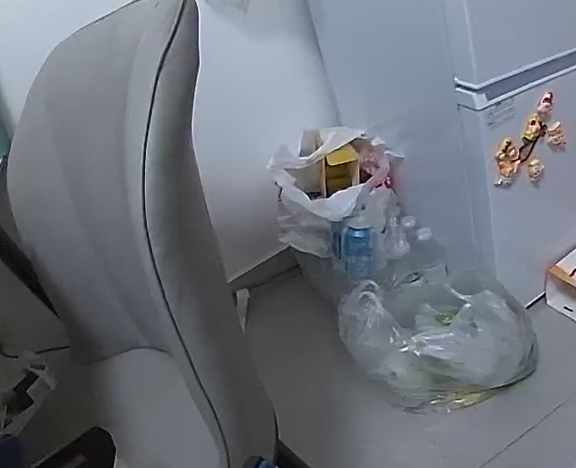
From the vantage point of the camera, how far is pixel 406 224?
1139 mm

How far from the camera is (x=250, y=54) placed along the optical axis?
1.163m

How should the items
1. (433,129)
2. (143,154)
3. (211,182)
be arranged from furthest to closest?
1. (211,182)
2. (433,129)
3. (143,154)

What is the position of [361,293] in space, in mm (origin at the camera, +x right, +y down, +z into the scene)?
(140, 114, 956)

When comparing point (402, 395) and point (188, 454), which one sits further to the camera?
point (402, 395)

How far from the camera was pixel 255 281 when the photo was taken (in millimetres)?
1468

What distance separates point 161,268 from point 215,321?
0.270ft

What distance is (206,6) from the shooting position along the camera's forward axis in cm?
106.7

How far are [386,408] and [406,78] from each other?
2.206 feet

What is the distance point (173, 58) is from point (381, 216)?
71.0cm

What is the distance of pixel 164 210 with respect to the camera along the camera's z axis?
39.2 cm

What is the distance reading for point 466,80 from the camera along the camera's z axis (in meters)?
0.758

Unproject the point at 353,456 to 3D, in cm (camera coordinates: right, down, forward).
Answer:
(11.9, 44.8, 94.8)

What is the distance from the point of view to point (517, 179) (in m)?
0.867

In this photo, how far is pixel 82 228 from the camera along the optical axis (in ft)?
2.249

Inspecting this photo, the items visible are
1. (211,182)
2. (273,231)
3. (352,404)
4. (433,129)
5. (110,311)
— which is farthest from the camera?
(273,231)

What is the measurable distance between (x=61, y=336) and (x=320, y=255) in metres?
0.709

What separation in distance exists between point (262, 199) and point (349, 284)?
1.370ft

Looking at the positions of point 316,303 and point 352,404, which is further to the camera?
point 316,303

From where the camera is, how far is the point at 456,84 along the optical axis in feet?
2.579

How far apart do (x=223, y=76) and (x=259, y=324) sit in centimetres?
64.8

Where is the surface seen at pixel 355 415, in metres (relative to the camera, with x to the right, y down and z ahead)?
(0.136, 0.385, 1.022)
